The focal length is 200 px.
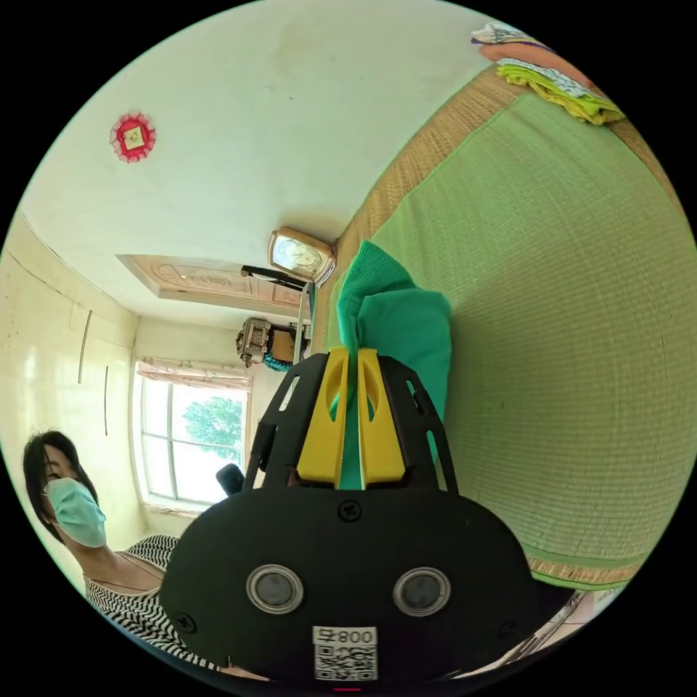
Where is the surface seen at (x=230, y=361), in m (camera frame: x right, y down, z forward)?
(-1.839, 0.125, 2.787)

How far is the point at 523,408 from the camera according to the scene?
18.8 cm

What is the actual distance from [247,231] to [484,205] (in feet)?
3.71

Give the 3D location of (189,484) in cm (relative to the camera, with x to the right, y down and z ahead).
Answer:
(-280.8, 227.2, 242.3)

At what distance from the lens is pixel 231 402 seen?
287.5 cm

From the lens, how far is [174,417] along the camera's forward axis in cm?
247.5

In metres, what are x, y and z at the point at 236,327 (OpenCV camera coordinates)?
(-1.749, -0.393, 2.801)

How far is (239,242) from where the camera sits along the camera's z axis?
1010mm

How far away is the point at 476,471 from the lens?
0.734ft

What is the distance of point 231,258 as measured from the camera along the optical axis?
3.849 ft

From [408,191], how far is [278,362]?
8.279 feet

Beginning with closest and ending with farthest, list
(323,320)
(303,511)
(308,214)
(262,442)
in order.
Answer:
(303,511) < (262,442) < (308,214) < (323,320)

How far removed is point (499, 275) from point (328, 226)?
3.004ft

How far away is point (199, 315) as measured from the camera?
227.2cm

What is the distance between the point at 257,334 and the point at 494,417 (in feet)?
8.26

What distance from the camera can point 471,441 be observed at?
0.25 metres

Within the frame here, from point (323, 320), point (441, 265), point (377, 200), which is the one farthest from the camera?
point (323, 320)

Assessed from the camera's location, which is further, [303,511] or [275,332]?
[275,332]

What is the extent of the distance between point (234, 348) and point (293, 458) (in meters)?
3.28

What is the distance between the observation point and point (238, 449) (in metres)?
2.85

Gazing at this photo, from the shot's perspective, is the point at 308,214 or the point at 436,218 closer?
the point at 436,218

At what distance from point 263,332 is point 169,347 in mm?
1730
